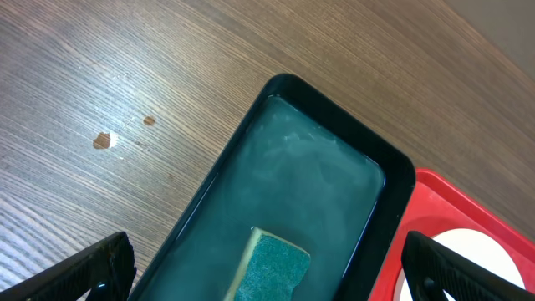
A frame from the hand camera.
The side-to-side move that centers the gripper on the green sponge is 0.8cm to the right.
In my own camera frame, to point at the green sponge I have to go down.
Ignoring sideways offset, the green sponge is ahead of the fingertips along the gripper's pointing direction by 10.2cm.
